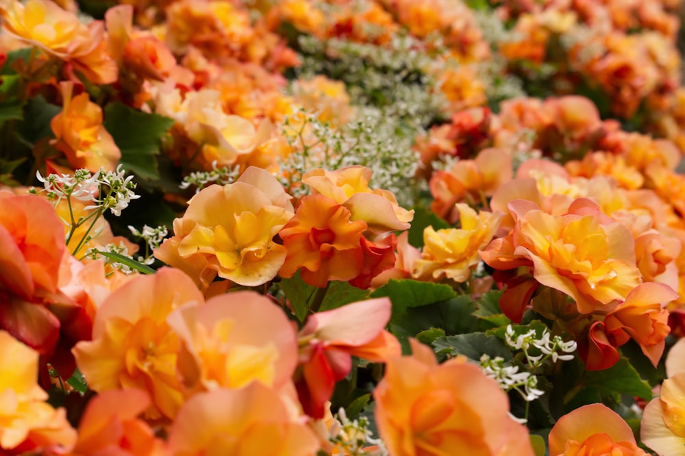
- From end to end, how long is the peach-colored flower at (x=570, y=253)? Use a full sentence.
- The longest measurement of the peach-colored flower at (x=570, y=253) is around 3.0 inches.
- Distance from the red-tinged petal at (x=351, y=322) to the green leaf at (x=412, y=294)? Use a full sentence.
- Measured point to point, the green leaf at (x=412, y=294) and the red-tinged petal at (x=351, y=322) are 6.2 inches apart.
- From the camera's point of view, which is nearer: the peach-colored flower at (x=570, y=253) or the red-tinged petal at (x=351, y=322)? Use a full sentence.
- Checking the peach-colored flower at (x=570, y=253) against the red-tinged petal at (x=351, y=322), the one with less depth is the red-tinged petal.
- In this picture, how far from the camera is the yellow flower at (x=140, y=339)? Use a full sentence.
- The camera depth at the yellow flower at (x=140, y=339) is 16.1 inches.
